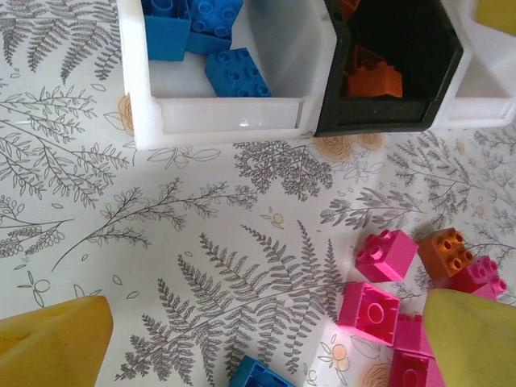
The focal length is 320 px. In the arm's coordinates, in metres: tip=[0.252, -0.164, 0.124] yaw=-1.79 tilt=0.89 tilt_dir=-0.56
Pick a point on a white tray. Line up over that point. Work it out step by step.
White tray: at (484, 101)
Spot straight below the gripper: (198, 313)
Gap right in the picture ≈ 0.245 m
Gap up in the picture ≈ 0.182 m
Picture right, in the arm's axes = (cos(yaw), sin(yaw)) = (cos(-1.79), sin(-1.79)) = (-0.217, -0.976)
Picture up, in the arm's axes = (-sin(yaw), cos(yaw)) = (0.976, -0.217)
Move = gap right × picture right + gap up × picture up = 0.245 × (-0.217, -0.976) + 0.182 × (0.976, -0.217) = (0.124, -0.279) m
Goal = tip + move = (0.252, -0.164) + (0.124, -0.279) = (0.376, -0.443) m
Length of the move = √(0.124² + (-0.279)²) = 0.305 m
Lined up before the move (within 0.02 m)? 0.305 ≥ 0.02, so no
